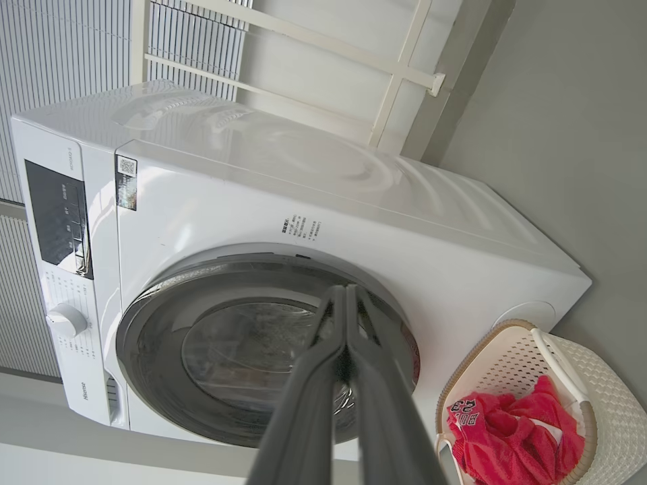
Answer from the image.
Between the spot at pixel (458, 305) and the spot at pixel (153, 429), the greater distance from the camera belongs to the spot at pixel (153, 429).
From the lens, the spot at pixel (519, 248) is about fifty-one centimetres away.
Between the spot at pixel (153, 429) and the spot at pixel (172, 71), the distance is one hundred nineteen centimetres.
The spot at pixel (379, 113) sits one hundred twenty-eight centimetres from the camera.
